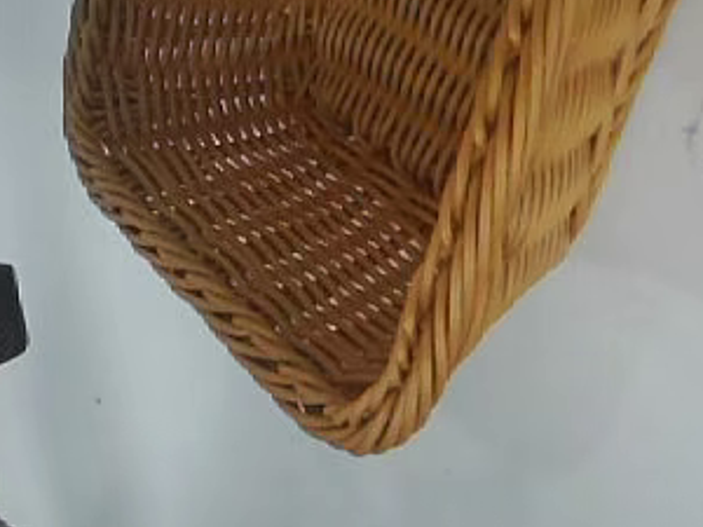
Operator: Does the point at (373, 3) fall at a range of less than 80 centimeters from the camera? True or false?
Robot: true
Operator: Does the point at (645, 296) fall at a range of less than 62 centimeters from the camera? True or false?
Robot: true
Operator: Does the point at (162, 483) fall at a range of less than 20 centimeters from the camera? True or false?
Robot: false
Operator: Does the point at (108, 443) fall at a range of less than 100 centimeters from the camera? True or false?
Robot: true
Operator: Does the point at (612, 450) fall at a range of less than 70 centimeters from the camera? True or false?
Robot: true
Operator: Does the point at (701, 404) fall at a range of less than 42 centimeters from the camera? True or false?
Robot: true
